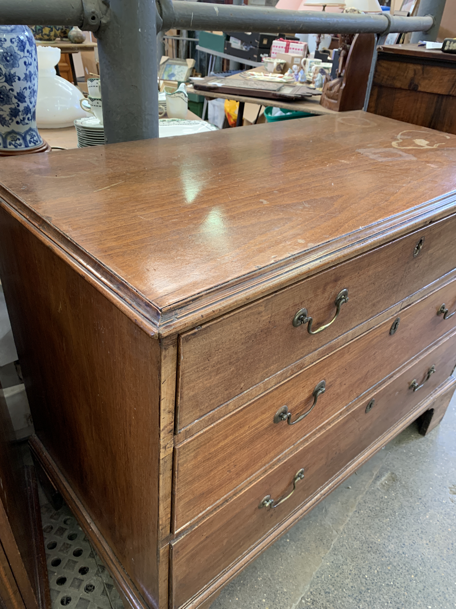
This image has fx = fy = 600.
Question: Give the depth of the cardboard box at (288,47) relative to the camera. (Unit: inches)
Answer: Looks like 184.6 inches.

